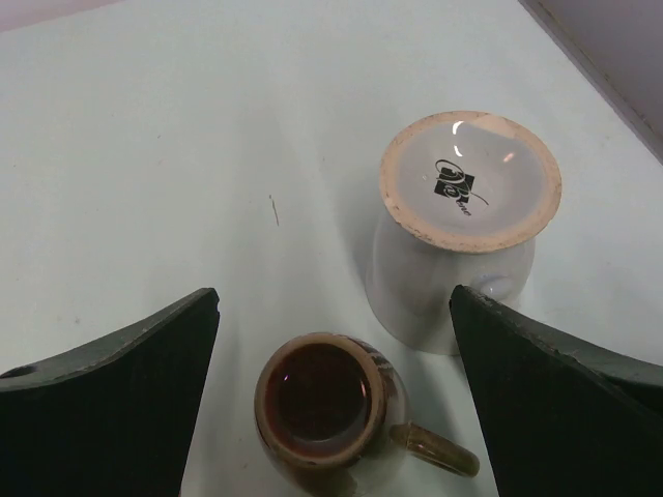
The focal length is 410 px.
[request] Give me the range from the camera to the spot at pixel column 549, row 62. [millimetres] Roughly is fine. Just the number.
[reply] 314
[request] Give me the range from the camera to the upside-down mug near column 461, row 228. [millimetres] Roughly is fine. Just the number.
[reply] 147
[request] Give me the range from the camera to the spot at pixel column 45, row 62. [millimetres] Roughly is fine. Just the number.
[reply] 385
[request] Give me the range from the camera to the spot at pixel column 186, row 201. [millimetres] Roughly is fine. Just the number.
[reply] 279
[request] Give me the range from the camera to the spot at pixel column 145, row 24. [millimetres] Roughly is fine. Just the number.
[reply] 400
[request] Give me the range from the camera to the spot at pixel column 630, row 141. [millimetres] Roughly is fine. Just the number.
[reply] 270
